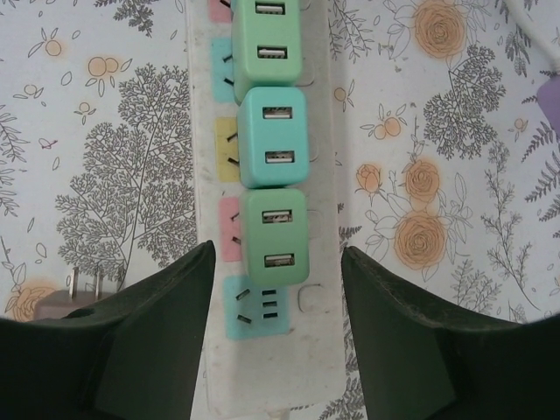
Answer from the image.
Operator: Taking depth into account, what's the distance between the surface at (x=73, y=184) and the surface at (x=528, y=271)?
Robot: about 31.5 cm
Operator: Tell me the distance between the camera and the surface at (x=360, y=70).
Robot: about 22.7 cm
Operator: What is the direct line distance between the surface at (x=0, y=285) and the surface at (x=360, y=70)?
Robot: about 24.9 cm
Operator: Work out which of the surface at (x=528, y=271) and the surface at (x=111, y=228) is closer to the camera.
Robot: the surface at (x=111, y=228)
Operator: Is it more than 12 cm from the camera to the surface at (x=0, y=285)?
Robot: yes
